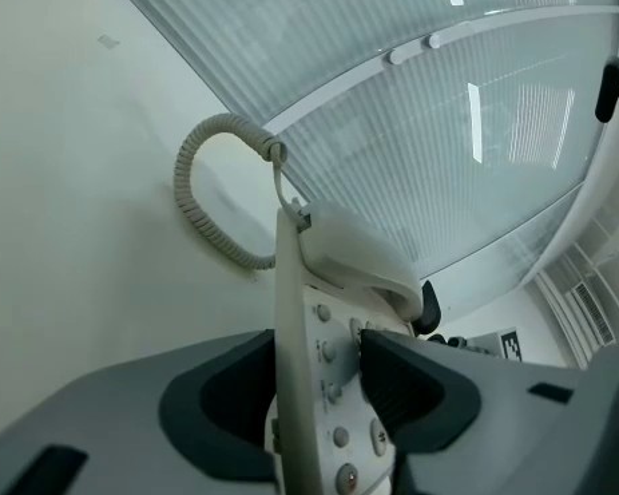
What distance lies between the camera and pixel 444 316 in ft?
6.558

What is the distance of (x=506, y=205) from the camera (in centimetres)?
68.3

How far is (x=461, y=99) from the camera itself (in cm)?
36.9

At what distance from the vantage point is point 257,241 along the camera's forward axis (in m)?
0.268

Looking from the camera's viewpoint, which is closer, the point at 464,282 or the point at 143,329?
the point at 143,329

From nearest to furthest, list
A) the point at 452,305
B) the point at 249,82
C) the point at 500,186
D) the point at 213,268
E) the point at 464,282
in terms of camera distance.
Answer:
the point at 213,268, the point at 249,82, the point at 500,186, the point at 464,282, the point at 452,305

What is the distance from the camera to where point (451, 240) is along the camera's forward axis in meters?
0.826

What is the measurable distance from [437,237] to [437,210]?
0.177 metres

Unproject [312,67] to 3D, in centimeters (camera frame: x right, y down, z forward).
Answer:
(0.0, -35.1, 31.4)

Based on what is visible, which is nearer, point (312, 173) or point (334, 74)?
point (334, 74)

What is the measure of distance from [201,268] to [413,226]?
0.750m

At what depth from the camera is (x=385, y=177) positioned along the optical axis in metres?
0.541

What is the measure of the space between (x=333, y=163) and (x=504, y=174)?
0.703 m

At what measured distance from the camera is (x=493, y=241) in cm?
87.0

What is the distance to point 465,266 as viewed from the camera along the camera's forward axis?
106.1 cm

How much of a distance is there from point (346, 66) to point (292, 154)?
0.229 metres

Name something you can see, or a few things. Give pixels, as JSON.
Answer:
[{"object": "telephone", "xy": [326, 353]}, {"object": "coiled cord", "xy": [201, 217]}]

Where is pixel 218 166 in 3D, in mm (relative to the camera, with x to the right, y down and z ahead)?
(-124, -108, 251)
